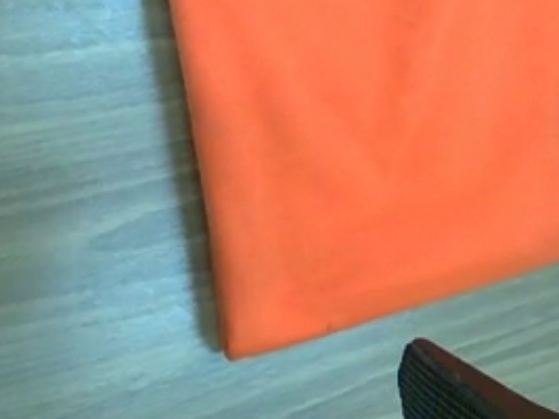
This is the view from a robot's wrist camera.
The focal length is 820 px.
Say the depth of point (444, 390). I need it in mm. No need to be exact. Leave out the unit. 126
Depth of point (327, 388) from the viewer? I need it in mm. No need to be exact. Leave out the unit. 273
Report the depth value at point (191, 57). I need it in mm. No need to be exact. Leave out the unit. 229
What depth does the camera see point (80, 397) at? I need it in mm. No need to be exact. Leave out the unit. 231
